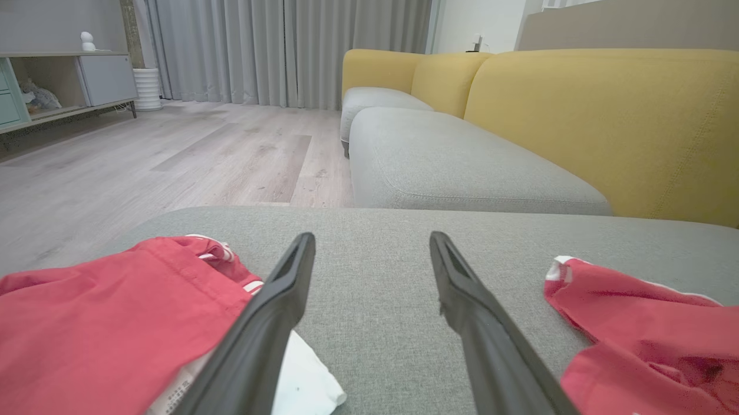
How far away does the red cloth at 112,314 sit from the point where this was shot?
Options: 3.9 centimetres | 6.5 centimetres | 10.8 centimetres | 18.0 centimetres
18.0 centimetres
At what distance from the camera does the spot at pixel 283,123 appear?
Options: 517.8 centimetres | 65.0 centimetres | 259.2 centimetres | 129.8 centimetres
259.2 centimetres
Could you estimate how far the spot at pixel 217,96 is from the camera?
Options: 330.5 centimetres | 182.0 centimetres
330.5 centimetres
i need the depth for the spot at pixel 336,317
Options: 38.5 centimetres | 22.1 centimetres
22.1 centimetres
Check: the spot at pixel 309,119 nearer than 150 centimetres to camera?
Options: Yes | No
No
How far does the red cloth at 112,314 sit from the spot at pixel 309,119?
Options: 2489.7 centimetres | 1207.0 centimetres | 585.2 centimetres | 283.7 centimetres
283.7 centimetres
